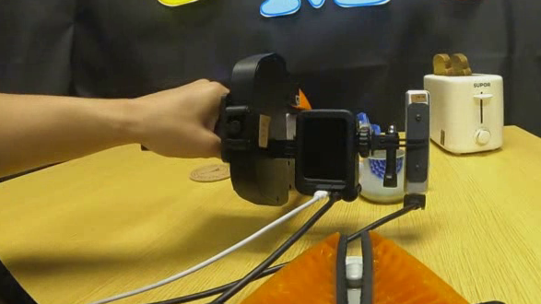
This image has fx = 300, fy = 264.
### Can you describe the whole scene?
A bare arm extends from the left, gripping a device fitted with a small camera and trailing cables. Behind it on the table are a toaster with bread sticking out of the top, a flat round piece and a partly hidden container. Dark fabric hangs in the background, and parts of a gripper show at the bottom edge.

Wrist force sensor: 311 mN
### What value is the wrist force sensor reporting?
The wrist force sensor reports 311 mN.

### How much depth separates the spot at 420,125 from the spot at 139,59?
That's about 621 millimeters.

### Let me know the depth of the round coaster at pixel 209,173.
Roughly 567 millimeters.

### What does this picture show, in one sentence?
A hand reaches in from the left holding a black handheld device with a camera and cables attached, above a table with a toaster on it.

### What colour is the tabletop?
The tabletop is yellow.

